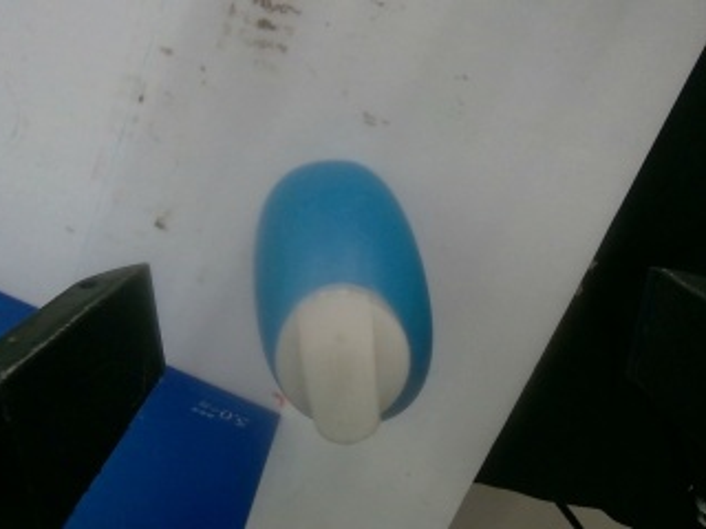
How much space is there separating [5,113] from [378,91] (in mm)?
227

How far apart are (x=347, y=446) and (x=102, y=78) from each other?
28.0cm

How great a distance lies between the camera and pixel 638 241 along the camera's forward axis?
0.398 m

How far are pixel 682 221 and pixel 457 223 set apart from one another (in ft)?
0.741

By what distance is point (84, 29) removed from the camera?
0.278m

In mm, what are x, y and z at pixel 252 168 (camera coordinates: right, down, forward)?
(-62, -59, 293)

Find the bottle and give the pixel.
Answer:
(343,292)

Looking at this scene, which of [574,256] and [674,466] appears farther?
[674,466]

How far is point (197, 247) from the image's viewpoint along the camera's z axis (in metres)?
0.301

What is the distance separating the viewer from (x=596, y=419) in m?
0.407

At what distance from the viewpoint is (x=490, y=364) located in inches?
12.43

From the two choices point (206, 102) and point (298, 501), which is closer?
point (206, 102)

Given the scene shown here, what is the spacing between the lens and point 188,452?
247mm

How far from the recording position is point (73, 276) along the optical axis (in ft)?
0.998

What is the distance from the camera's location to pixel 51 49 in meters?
0.280

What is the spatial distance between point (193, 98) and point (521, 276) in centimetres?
23.1

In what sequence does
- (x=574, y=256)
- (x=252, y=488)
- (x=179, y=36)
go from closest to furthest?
(x=252, y=488) → (x=179, y=36) → (x=574, y=256)

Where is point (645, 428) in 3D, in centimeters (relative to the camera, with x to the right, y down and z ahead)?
(25.1, 14.1, 41.2)
